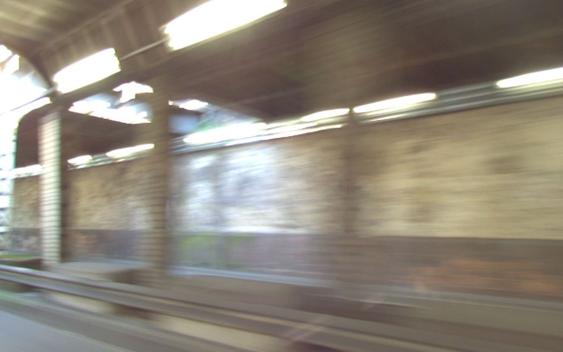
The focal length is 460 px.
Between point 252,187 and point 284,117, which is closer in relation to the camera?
point 284,117

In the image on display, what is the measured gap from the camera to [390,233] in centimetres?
1099

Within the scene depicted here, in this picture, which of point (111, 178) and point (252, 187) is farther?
point (111, 178)

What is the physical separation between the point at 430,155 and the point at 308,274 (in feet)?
13.3

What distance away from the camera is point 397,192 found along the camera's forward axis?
11132mm

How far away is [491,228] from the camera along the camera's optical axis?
9774 mm

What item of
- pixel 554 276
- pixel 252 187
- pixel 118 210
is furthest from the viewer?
pixel 118 210

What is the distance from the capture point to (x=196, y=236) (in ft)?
49.9

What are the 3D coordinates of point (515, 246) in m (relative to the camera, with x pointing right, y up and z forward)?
(4.63, -1.37, 9.35)

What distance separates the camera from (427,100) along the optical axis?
10.6m

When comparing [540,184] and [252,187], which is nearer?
[540,184]

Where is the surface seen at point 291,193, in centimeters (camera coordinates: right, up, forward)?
(28, -48, 1304)

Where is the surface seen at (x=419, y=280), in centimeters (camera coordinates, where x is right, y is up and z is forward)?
(312, -230, 1046)

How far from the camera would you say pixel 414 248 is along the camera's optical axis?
10.6 m

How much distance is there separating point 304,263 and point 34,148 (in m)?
14.0

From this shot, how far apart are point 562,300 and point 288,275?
605 cm

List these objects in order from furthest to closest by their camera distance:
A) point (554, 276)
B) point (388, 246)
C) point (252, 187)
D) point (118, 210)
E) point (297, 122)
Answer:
1. point (118, 210)
2. point (252, 187)
3. point (297, 122)
4. point (388, 246)
5. point (554, 276)

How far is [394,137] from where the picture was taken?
11276 millimetres

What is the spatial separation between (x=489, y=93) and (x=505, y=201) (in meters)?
2.16

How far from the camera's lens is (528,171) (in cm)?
947

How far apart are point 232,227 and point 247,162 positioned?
2.02 metres

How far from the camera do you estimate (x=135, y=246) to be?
17370 mm

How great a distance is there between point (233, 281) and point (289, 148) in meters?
4.12
